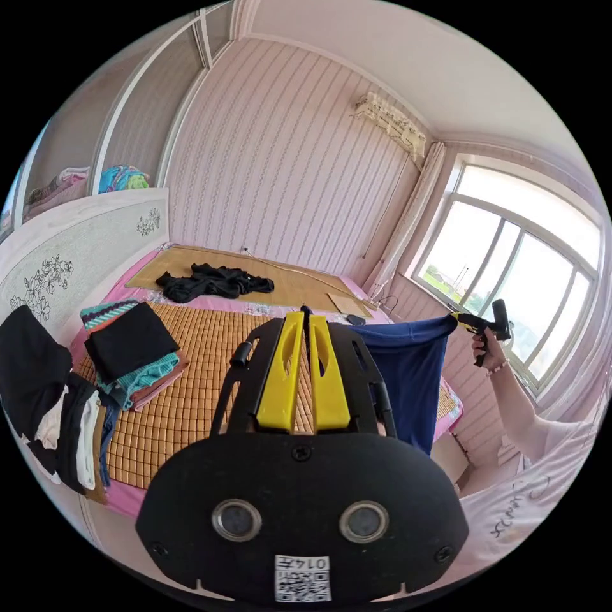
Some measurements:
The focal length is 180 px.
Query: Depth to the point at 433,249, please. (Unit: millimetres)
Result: 2267 millimetres.
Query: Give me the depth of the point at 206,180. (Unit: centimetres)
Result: 139.2 centimetres.
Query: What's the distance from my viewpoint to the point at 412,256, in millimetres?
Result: 2411 millimetres.
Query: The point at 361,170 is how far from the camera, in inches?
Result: 67.2 inches.
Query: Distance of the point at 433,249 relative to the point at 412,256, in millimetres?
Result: 369 millimetres.
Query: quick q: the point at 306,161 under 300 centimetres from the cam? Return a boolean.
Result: True
